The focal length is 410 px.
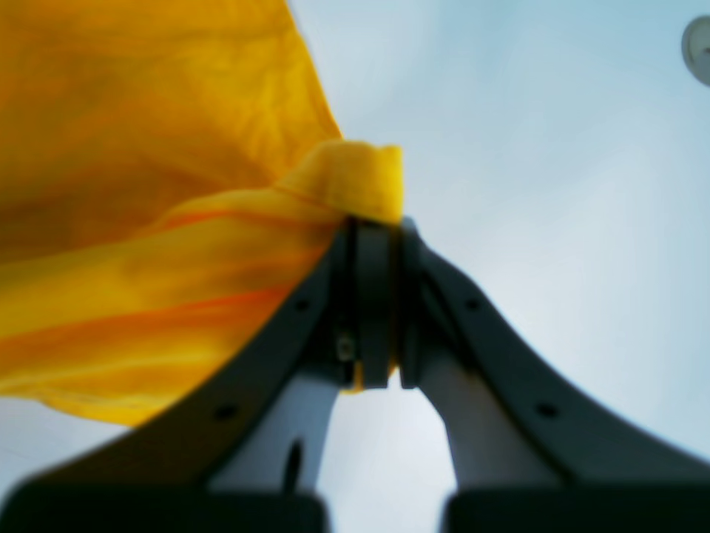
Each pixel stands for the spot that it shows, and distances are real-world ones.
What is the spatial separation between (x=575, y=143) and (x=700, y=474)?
0.341 m

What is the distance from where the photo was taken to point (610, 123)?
0.328 metres

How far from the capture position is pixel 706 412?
32.7 cm

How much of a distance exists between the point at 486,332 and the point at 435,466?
11.12 inches

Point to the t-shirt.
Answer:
(350, 178)

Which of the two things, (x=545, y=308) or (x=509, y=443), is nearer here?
(x=509, y=443)

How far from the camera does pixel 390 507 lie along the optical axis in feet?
1.020

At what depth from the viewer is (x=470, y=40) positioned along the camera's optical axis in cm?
32.2

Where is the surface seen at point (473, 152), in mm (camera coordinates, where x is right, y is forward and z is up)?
(96, 320, 91)

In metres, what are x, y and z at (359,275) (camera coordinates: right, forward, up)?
(0.001, 0.094, -0.002)

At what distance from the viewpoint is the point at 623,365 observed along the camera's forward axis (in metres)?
0.323

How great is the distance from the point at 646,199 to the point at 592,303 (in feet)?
0.340

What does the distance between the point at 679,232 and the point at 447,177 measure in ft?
0.700

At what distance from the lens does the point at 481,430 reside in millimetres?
67

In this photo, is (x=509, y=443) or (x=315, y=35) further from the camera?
(x=315, y=35)

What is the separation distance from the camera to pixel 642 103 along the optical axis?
13.03 inches

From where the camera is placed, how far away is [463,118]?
320mm
